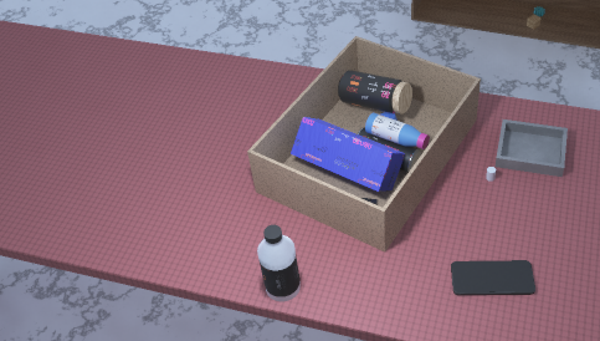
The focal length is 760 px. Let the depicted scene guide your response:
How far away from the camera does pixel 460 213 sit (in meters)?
1.461

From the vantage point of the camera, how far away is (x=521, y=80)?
277.2cm

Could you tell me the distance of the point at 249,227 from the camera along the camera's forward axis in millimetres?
1489

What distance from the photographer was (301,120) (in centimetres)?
158.3

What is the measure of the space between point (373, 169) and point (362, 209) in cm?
11.6

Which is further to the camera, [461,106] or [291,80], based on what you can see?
[291,80]

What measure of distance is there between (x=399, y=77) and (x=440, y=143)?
0.258 meters

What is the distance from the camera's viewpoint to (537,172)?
1.508m

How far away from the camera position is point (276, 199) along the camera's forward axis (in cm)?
152.0

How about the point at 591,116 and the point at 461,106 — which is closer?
the point at 461,106

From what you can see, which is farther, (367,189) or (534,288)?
(367,189)

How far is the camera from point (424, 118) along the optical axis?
163.9cm

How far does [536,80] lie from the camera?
2765 millimetres

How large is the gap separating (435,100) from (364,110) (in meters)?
0.157

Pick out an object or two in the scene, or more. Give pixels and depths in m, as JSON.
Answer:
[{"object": "jar", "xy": [375, 92], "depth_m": 1.556}, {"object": "box", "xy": [348, 154], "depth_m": 1.476}, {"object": "bottle", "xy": [278, 265], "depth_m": 1.287}, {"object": "phone", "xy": [492, 278], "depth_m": 1.347}]

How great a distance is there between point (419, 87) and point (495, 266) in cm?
46.5

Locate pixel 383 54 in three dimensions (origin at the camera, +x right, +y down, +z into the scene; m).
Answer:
(0.182, -0.253, 1.644)

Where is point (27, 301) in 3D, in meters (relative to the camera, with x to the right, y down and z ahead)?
(-0.807, 0.389, 2.325)
